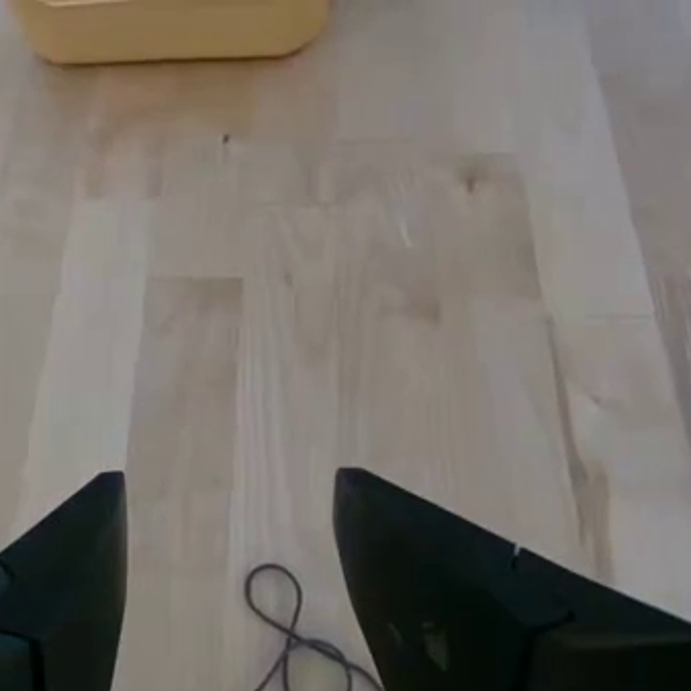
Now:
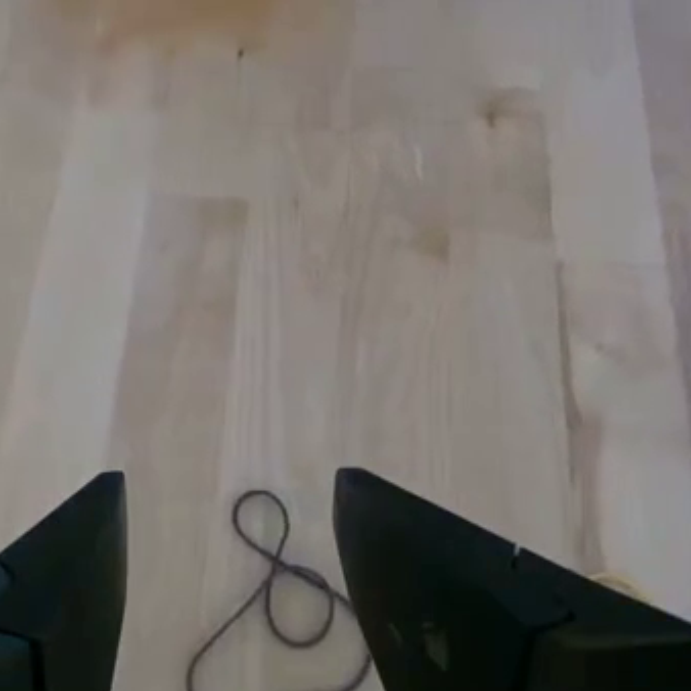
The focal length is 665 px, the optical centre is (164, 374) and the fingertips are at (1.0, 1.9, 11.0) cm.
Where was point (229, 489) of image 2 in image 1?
[240, 564]
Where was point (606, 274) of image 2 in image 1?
[597, 328]
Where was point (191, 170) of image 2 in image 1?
[187, 252]
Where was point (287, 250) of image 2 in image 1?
[283, 324]
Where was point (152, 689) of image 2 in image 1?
out of view
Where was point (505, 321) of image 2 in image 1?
[501, 380]
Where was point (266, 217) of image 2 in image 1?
[261, 293]
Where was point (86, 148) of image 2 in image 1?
[87, 238]
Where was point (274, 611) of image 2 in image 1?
[292, 686]
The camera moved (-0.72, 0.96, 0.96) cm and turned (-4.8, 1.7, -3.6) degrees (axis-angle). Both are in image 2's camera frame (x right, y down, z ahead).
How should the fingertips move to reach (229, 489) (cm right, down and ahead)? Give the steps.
In image 1: (240, 564)
Lens distortion: small
Without the rotation = (240, 564) rotated by (4.8, -1.7, 3.6) degrees = (209, 508)
Shift in x = 209 - 229 = -20 px
Pixels from centre = 209 - 164 = 45 px
Depth = (focal length · move right - pixels from centre · move ahead) / shift = (665 · (-0.72) - 45 · 0.96) / (-20) = (-478.8 - 43.2) / (-20) = -522 / (-20) = 26.1 cm
Right of the camera = (x - centre x) · depth / focal length = (229 - 164) · 26.1 / 665 = 2.6 cm
Down from the camera = (y - centre y) · depth / focal length = (489 - 374) · 26.1 / 665 = 4.5 cm
From the fingertips = (right, down, depth) - fingertips = (2.6, 4.5, 26.1) - (1.0, 1.9, 11.0) = (1.6, 2.6, 15.1) cm
If I closed now, would that point be between the fingertips? no
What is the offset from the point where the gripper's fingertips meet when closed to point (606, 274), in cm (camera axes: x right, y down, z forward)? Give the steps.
In image 1: (597, 328)
Lens distortion: small
Without the rotation = (597, 328) rotated by (4.8, -1.7, 3.6) degrees = (576, 299)
Shift in x = 576 - 606 = -30 px
Pixels from centre = 576 - 164 = 412 px
Depth = (focal length · move right - pixels from centre · move ahead) / shift = (665 · (-0.72) - 412 · 0.96) / (-30) = (-478.8 - 395.52) / (-30) = -874.32 / (-30) = 29.1 cm
Right of the camera ≈ 19.5 cm
Down from the camera ≈ -4.4 cm
From the fingertips = (right, down, depth) - fingertips = (19.5, -4.4, 29.1) - (1.0, 1.9, 11.0) = (18.5, -6.3, 18.1) cm
If I closed now, would that point be between the fingertips? no
